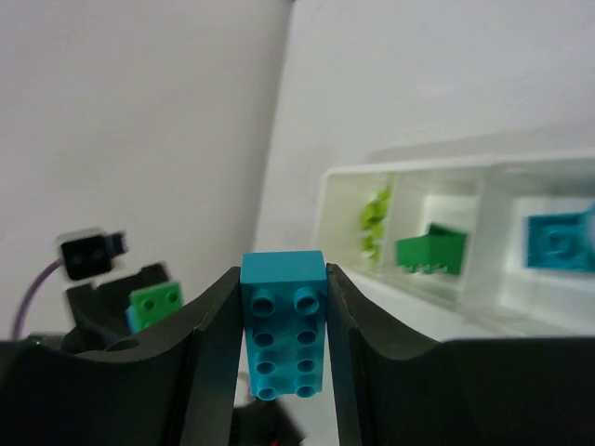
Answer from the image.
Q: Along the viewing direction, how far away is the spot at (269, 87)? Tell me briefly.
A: 31.8 inches, roughly.
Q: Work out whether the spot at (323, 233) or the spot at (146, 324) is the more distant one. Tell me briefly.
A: It's the spot at (323, 233).
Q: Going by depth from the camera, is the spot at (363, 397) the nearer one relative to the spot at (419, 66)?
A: yes
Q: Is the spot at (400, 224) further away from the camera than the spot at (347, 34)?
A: no
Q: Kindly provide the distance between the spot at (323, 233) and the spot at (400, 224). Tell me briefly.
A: Just about 3.6 inches.
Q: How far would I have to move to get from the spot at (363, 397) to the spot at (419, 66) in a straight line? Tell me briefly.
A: Around 14.3 inches, point to point.
